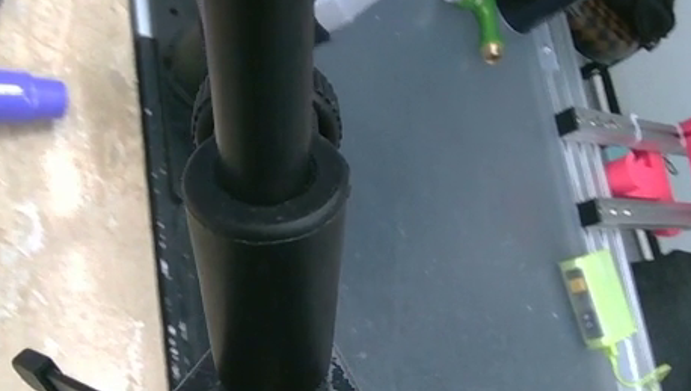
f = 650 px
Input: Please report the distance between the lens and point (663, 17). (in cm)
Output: 130.3
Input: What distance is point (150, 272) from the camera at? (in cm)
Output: 42.9
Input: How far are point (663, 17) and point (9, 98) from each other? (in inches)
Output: 49.6
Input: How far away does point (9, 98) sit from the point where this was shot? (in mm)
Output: 383
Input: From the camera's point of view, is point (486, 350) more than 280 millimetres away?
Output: Yes.
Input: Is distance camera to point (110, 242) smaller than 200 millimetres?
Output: No.
